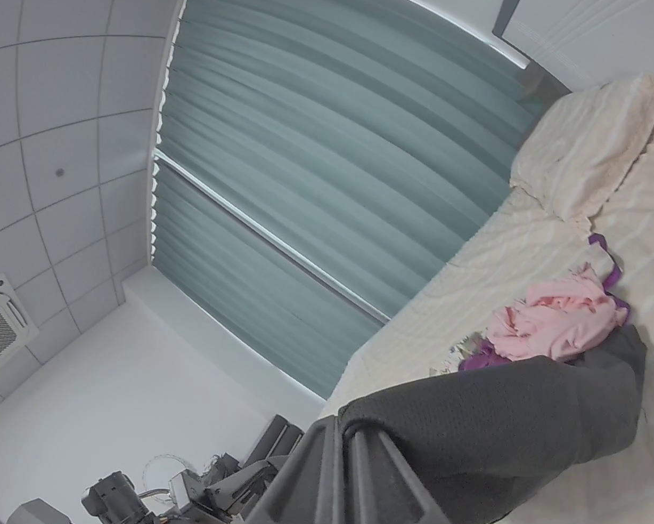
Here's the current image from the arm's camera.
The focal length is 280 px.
Distance, point (222, 160) to point (220, 101)? Report lengths in feet. Digits only.
=> 1.5
Which lies at a shorter distance from the camera: point (222, 160) or point (149, 320)?
=> point (222, 160)
Measure the straight-line distance from point (149, 320) to point (267, 304). Report lengths in feet. Digits only.
=> 5.5
Estimate how far from the lens point (220, 101) is. Report lengths in feet. Digits only.
=> 5.9
What's the 3D distance point (363, 137) to point (279, 309)? Report lengths in feet. Digits only.
=> 5.6
Of point (279, 309) and point (363, 137), which sits deeper in the scene?
=> point (279, 309)
